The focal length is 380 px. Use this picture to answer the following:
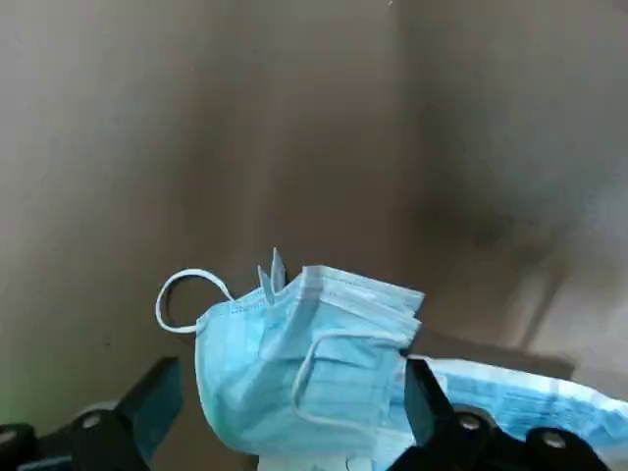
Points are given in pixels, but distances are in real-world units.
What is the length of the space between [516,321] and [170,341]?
225 mm

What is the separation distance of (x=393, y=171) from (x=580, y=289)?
13.8cm

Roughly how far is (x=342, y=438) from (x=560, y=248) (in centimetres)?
17.3

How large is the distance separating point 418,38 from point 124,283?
22.0 centimetres

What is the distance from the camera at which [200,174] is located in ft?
0.70

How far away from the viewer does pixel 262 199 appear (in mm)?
218

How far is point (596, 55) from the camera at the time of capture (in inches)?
7.37

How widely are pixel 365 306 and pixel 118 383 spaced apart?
7.38 inches

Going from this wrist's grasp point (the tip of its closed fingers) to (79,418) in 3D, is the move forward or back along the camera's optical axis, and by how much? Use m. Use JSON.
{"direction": "back", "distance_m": 0.060}

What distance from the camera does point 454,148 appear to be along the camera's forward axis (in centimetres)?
20.5

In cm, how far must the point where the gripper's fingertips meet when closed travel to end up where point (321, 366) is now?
6.4

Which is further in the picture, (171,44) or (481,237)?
(481,237)

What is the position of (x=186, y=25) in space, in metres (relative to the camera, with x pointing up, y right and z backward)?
(0.109, -0.065, -0.190)

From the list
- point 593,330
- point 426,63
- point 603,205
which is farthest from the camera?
point 593,330

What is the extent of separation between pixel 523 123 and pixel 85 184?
0.25 meters

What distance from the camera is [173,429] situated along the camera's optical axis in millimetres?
279

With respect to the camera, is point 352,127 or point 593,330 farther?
point 593,330

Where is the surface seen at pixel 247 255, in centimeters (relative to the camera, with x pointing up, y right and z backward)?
(-0.9, -4.1, -23.0)

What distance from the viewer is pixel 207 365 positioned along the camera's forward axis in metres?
0.23

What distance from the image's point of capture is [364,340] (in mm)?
215

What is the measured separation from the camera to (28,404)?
0.28m

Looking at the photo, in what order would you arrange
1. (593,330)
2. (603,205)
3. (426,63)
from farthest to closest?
(593,330) → (603,205) → (426,63)

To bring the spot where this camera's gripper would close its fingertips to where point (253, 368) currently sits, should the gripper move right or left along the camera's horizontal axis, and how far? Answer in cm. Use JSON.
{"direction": "left", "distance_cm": 2.7}

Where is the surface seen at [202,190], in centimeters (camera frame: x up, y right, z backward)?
(2.9, -6.5, -21.8)

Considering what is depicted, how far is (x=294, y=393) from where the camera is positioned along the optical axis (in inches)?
8.52

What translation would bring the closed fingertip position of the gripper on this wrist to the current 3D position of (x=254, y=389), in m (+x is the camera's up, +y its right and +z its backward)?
(-0.033, -0.026, -0.058)
